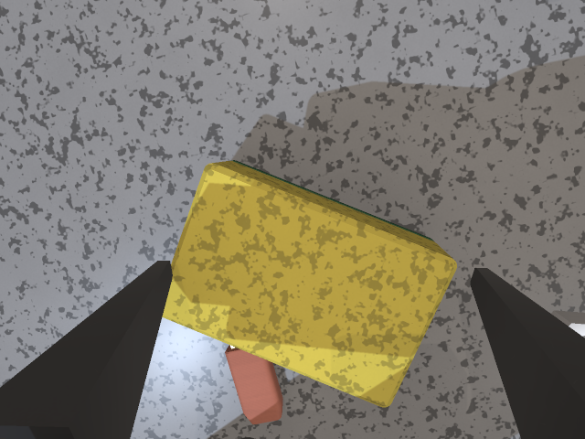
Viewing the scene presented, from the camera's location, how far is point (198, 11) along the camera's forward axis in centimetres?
17.2

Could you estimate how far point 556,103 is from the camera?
0.166 m

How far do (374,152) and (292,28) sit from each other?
0.058m

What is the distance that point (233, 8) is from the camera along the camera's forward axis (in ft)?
0.560

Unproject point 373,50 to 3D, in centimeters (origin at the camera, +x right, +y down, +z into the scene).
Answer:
(3.1, -6.6, 16.9)

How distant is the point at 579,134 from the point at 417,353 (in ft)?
0.356

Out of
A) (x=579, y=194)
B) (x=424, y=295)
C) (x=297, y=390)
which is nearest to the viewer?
(x=424, y=295)

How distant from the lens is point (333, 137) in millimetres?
175

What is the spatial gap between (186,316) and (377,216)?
0.085 meters

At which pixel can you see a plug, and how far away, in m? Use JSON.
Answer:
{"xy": [255, 386], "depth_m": 0.186}

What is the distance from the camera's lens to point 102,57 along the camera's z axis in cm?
17.9

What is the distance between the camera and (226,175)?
0.145 meters

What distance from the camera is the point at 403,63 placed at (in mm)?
168

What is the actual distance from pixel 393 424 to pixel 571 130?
143 millimetres

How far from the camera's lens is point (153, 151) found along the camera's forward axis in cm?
18.3

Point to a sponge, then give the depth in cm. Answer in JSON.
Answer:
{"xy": [305, 281], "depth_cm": 14.8}

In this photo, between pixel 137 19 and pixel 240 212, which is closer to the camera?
pixel 240 212

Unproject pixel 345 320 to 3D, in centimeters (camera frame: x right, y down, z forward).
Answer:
(1.8, 3.5, 14.9)

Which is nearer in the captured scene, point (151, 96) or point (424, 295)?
point (424, 295)
